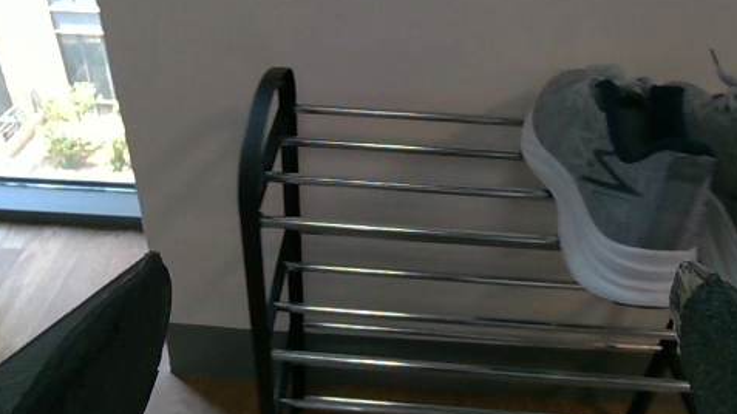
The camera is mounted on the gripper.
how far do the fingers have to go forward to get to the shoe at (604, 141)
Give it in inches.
Approx. 9.6 inches.
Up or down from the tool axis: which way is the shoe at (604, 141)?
It's down.
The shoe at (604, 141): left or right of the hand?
Pretty sure it's right.
